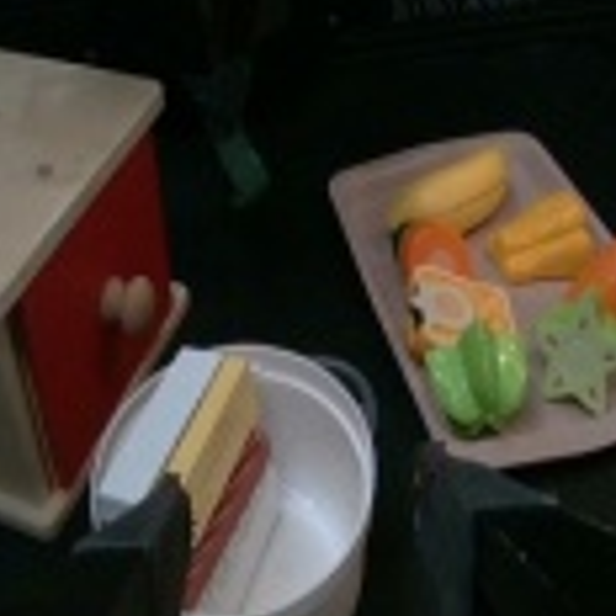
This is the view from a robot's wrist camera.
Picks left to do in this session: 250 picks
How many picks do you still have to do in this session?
250 picks
How distant is the white pot at (273, 539) from point (23, 491)?
12cm.
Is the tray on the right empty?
No, it has several toy food pieces on it.
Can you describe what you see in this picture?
Your gripper's two dark fingers are above a white round container holding some blocks, with a wooden box with a red front on the left and a pale tray of toy fruit and vegetables on the right, all against a dark background.
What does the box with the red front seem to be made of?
Mostly wood
I'd like the distance from the camera to the white pot at (273, 539).
39cm.
How much more depth does point (284, 183) have than point (92, 257)?
19cm.
